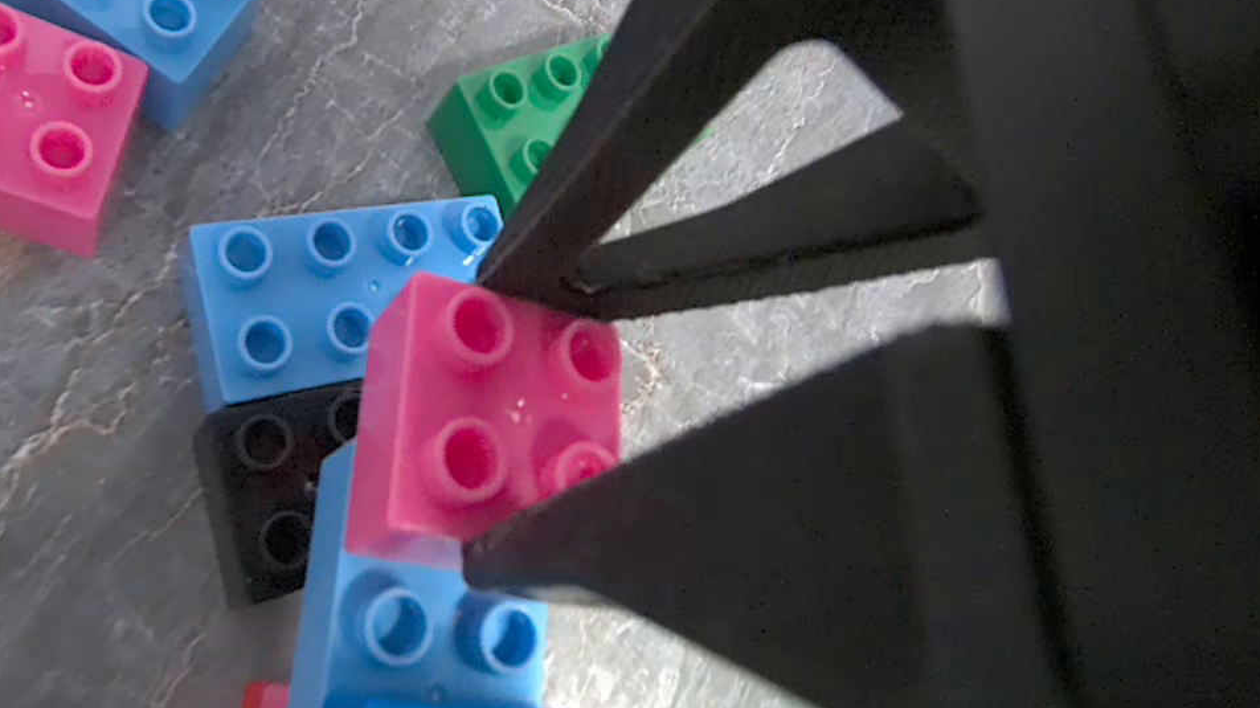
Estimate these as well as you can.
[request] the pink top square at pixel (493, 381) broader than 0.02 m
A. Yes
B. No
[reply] A
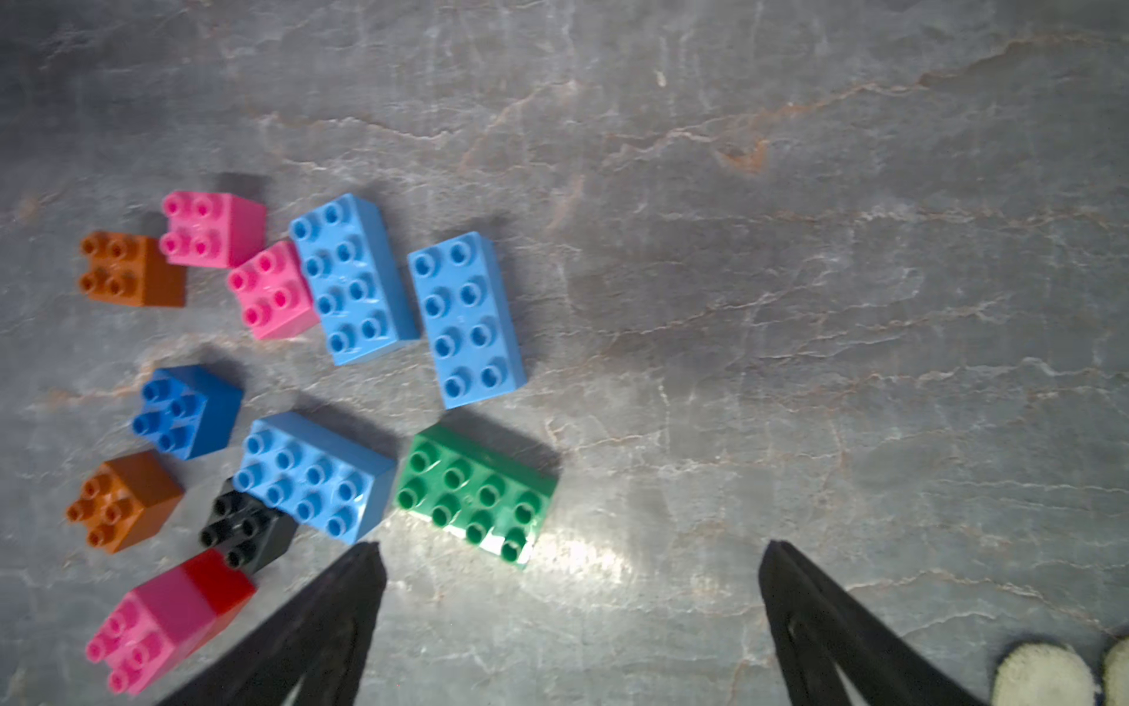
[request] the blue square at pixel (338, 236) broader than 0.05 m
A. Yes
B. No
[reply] B
